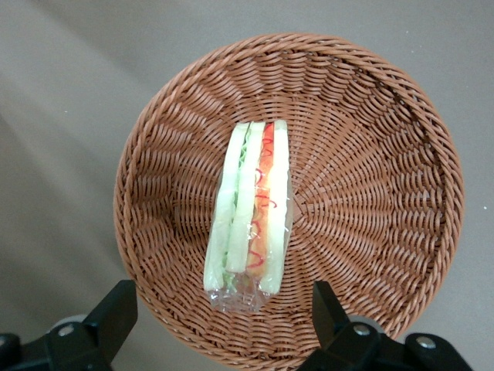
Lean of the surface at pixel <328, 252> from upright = 87°
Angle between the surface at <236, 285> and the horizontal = 9°
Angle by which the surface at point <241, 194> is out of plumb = 45°
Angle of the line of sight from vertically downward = 7°
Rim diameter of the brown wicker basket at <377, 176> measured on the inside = 0.272 m
